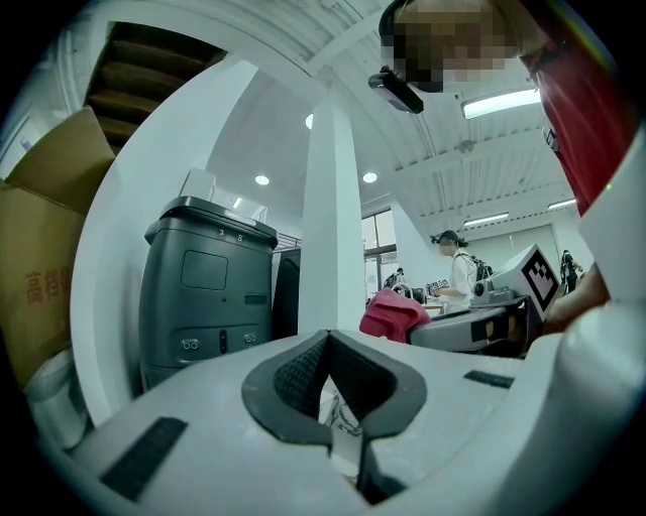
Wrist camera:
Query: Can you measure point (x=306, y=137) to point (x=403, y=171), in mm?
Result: approx 2003 mm
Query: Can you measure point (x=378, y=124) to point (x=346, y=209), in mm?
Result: approx 1583 mm
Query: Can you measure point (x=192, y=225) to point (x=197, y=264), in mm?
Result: approx 139 mm
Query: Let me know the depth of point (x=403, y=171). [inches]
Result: Looks like 78.7 in.
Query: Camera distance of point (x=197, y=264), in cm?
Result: 43.1 cm from the camera.
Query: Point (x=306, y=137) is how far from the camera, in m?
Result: 2.619 m or so.
